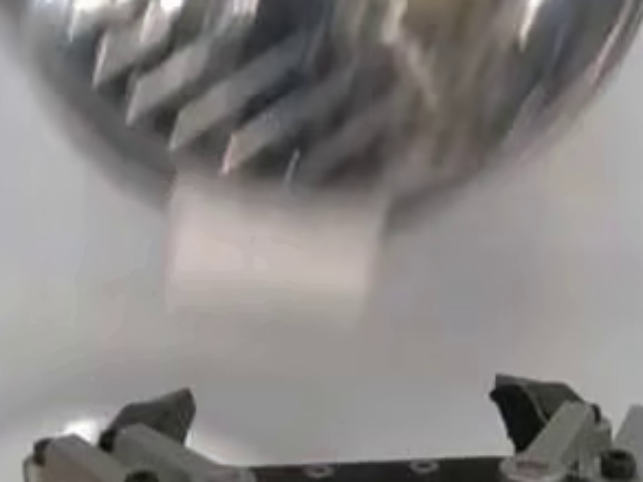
(1) Find the distance between pixel 214,445 and the camera.
[1] 30in [2] 12in [3] 18in [4] 48in
Solution: 3
(2) Note to self: check how much farther pixel 27,293 is from the camera than pixel 307,53.
[1] 2in [2] 1in [3] 4in [4] 3in
Solution: 3
(3) How far from the camera would you say pixel 615,373 is?
[1] 42in [2] 20in
Solution: 2
(4) Find the depth of pixel 69,144.
[1] 55in [2] 39in [3] 27in [4] 19in
Solution: 4
(5) Given pixel 219,241 and pixel 12,373, return the one farther from the camera.
[1] pixel 12,373 [2] pixel 219,241
Solution: 1
